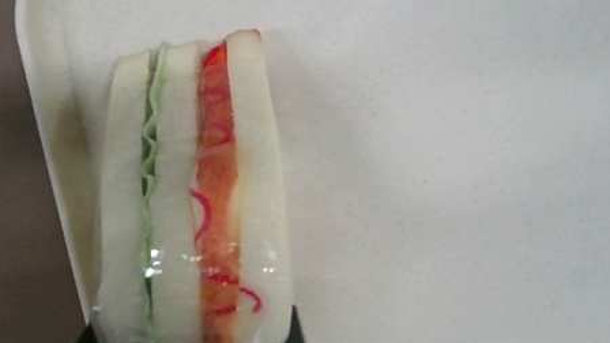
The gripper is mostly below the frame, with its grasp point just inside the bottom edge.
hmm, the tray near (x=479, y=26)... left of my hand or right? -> right
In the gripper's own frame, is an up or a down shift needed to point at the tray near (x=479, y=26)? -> up
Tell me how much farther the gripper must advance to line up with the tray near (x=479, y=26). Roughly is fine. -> 3 centimetres
